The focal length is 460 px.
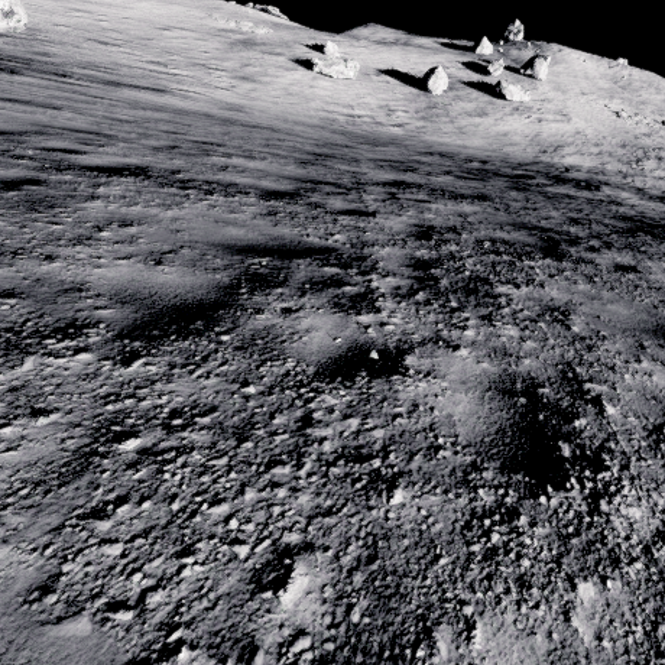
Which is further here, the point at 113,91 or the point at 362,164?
the point at 113,91

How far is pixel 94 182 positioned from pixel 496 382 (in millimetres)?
4762

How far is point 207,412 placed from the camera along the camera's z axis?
2176 millimetres

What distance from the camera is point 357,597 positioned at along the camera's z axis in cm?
156

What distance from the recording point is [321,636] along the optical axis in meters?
1.44

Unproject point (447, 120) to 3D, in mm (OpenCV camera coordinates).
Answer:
(8456, -15611, 32208)

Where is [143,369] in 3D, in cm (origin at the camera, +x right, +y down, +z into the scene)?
(-93, 17, 236)

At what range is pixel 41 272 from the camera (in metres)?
3.03

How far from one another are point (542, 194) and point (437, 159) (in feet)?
16.6

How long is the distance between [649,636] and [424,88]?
4223cm

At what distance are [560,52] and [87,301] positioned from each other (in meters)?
81.3

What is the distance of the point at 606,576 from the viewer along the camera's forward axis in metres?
1.80

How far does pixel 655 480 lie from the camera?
7.74 ft

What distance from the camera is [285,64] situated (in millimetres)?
33667

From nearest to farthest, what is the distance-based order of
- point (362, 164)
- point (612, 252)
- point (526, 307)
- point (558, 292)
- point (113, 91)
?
point (526, 307), point (558, 292), point (612, 252), point (362, 164), point (113, 91)

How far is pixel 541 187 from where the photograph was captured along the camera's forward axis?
15419 millimetres

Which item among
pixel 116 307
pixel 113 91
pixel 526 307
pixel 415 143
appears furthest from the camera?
pixel 415 143

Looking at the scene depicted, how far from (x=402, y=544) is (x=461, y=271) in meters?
3.70

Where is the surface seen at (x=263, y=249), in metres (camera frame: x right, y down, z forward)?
(-0.64, -0.79, 4.30)

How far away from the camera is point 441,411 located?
100 inches

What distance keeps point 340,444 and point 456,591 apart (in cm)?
75

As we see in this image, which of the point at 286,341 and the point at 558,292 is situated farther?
the point at 558,292

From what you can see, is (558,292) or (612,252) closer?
(558,292)
